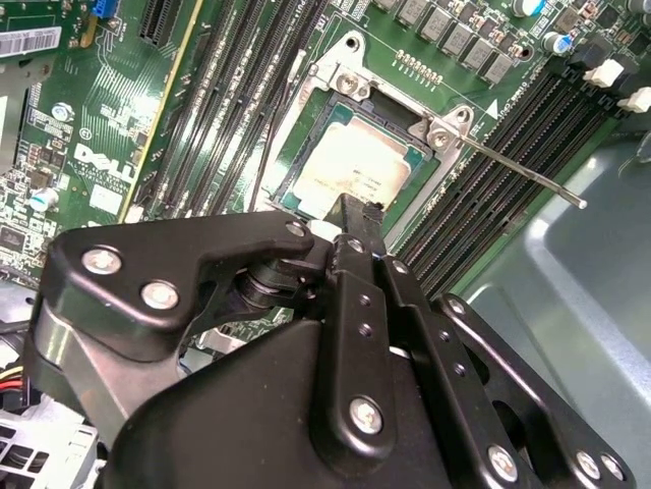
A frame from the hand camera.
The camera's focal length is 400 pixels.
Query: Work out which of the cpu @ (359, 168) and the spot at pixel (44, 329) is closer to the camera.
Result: The spot at pixel (44, 329).
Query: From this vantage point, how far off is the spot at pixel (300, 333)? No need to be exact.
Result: 8 centimetres.
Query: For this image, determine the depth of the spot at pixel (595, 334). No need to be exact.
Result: 15 centimetres.
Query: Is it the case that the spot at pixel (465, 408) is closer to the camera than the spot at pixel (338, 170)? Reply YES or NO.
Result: YES.
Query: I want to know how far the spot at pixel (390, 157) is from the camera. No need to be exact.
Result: 17 centimetres.
